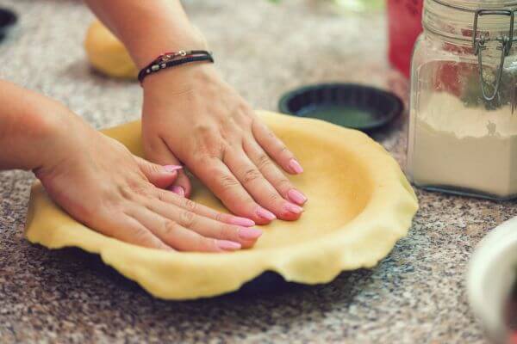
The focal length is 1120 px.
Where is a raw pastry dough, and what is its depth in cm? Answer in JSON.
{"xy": [290, 250], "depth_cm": 78.6}
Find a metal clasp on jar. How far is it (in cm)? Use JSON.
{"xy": [502, 47], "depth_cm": 89.0}
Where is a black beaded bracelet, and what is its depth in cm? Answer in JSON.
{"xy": [174, 61], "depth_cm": 96.1}
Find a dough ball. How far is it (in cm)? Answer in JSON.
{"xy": [109, 53], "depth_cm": 123.7}
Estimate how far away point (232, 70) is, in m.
1.281
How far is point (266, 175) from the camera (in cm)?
93.8
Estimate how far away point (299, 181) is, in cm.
96.3
